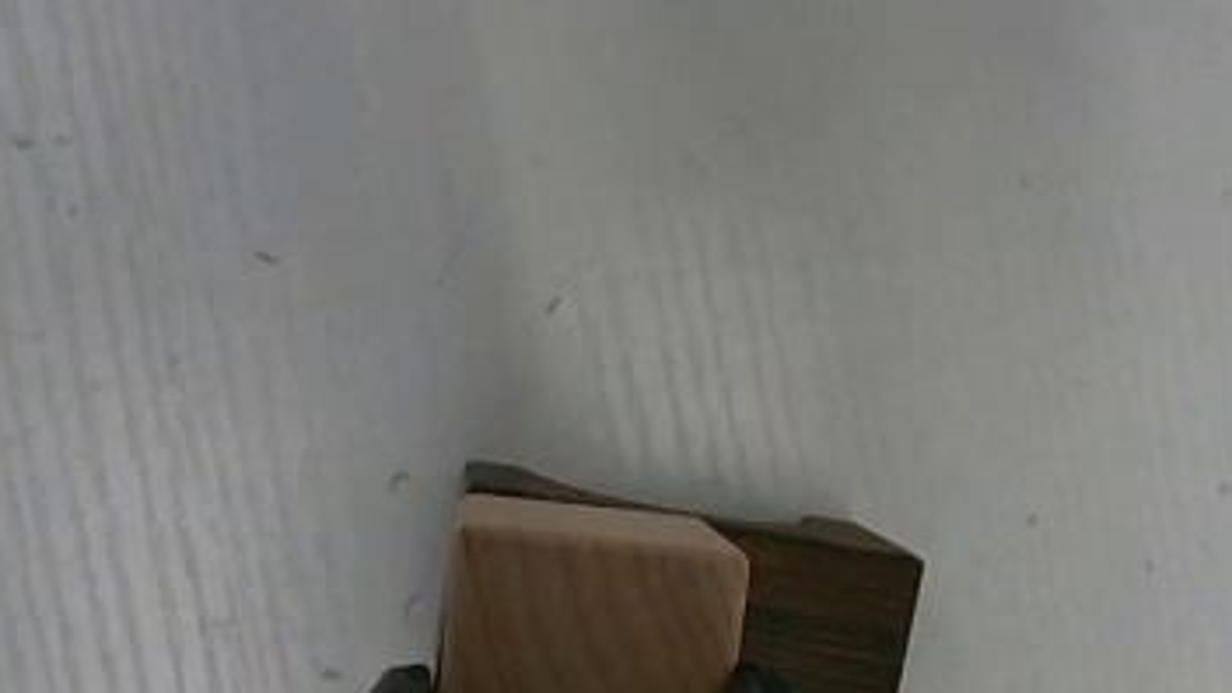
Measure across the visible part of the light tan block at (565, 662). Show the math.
True size ≈ 2.9 cm
Edge pixels: (441, 649), (726, 679)
Size in the image = sqrt((726 - 441)^2 + (679 - 649)^2) = 287 px
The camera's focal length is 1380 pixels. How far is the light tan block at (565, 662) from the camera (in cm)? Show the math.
Distance from the camera = focal length * true size / size in the image = 1380 * 2.9 / 287 = 13.9 cm
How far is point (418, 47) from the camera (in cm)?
18.6
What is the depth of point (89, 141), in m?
0.183
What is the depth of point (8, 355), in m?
0.185
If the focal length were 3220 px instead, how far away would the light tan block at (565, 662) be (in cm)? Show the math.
Distance from the camera = focal length * true size / size in the image = 3220 * 2.9 / 287 = 32.5 cm
